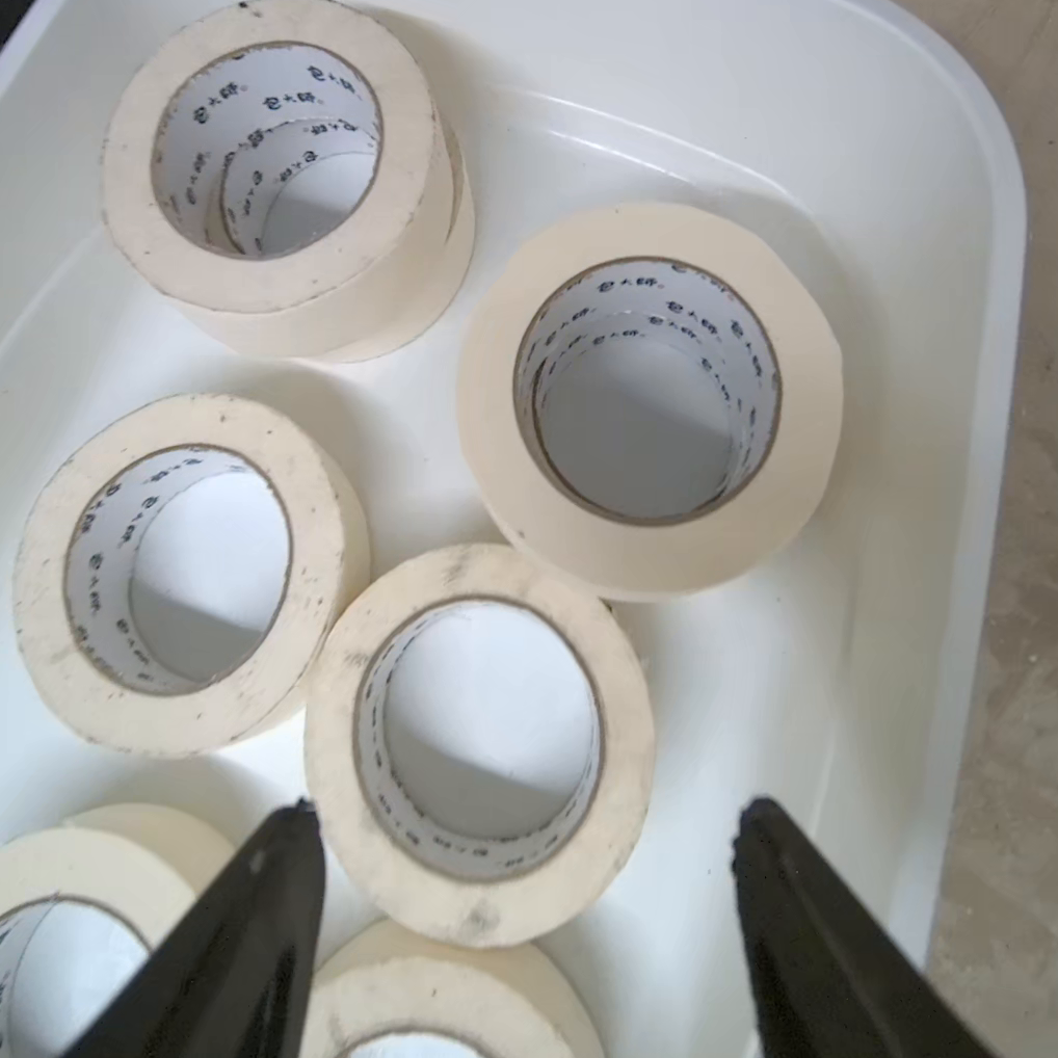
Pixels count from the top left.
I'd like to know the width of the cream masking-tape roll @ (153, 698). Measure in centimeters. 11.4
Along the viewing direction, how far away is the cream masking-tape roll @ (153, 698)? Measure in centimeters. 23.0
